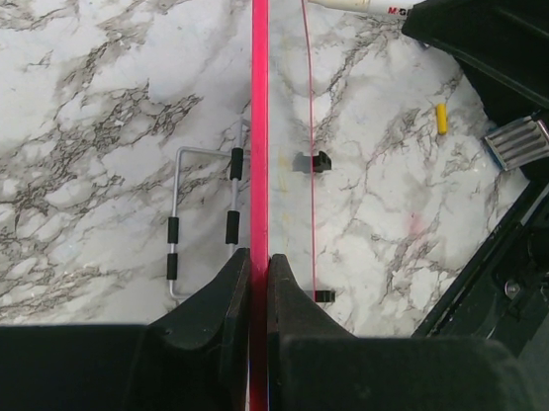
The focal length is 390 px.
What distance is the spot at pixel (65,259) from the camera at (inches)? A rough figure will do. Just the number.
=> 14
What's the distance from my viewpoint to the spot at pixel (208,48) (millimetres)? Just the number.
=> 436
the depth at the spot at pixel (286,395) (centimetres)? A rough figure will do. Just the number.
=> 3
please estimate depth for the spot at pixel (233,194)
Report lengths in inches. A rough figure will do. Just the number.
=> 16
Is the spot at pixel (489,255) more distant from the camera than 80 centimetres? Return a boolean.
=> False
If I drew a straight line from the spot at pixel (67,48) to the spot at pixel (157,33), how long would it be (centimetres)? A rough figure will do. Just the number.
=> 9
